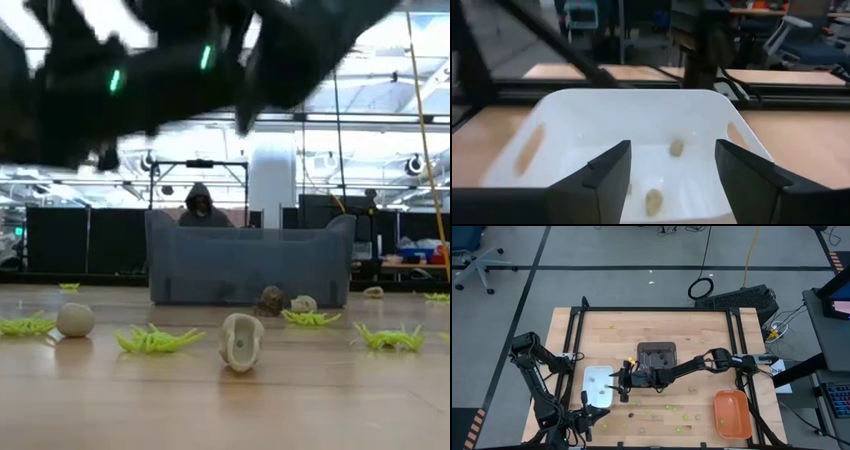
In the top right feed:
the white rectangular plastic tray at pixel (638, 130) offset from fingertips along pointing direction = 0.13 m.
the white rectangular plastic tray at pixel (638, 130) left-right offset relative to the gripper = 0.03 m left.
